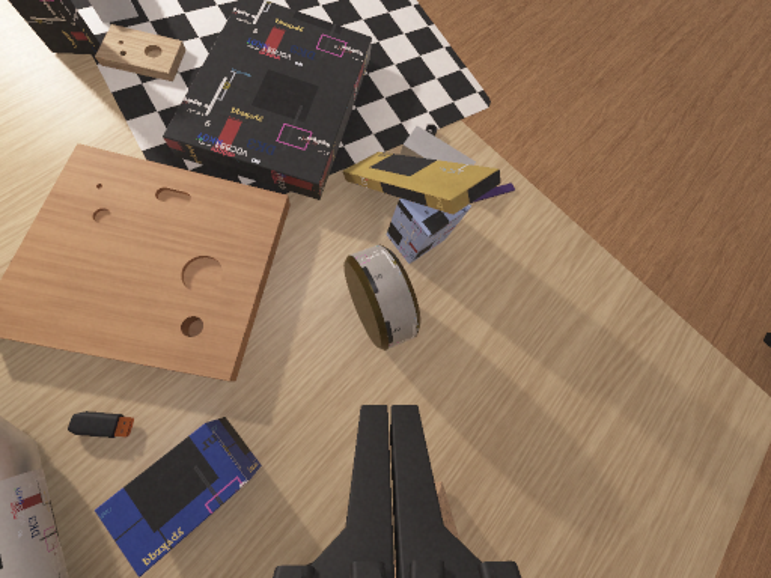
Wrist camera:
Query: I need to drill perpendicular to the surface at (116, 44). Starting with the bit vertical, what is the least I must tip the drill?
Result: Roughly 2 deg
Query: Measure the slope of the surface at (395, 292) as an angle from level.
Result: Roughly 11 deg
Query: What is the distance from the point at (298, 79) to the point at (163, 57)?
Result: Roughly 14.5 cm
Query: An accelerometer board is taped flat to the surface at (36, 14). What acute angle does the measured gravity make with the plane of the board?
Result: Roughly 0 deg
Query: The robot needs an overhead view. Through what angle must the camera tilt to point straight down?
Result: Roughly 18 deg
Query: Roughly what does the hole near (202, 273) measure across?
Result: Roughly 3.3 cm
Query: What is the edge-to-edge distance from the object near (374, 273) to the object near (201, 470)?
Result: Roughly 12.9 cm
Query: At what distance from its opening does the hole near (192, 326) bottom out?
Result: Roughly 1.6 cm
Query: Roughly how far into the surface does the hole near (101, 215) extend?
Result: Roughly 0.3 cm
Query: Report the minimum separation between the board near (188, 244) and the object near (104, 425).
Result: Roughly 4.0 cm
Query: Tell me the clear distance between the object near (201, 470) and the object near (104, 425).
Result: Roughly 3.5 cm
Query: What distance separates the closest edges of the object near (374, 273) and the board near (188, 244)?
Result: Roughly 7.0 cm
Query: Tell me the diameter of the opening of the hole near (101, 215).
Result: Roughly 1.4 cm
